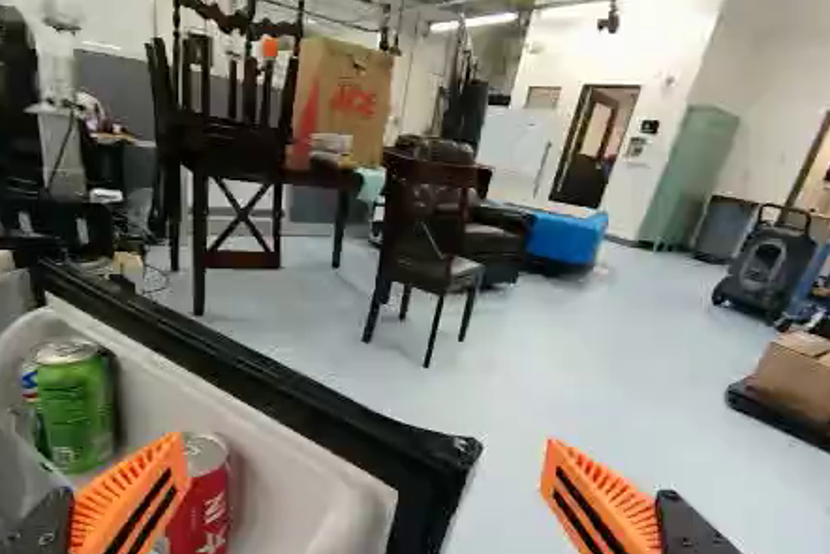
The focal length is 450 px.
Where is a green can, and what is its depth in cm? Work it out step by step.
Location: (76, 384)
Edges: (71, 340), (81, 471)
Apparent span = √((81 - 71)² + (471 - 340)²) = 131 px
True span ≈ 12.1 cm
Depth = focal length × true span / apparent span = 450 × 12.1 / 131 = 41.6 cm
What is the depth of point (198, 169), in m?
1.99
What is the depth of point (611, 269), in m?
4.98
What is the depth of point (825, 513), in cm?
160.5
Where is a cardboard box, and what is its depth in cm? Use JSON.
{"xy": [810, 374], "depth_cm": 220.1}
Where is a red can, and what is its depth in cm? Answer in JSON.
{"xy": [192, 543], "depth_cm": 32.8}
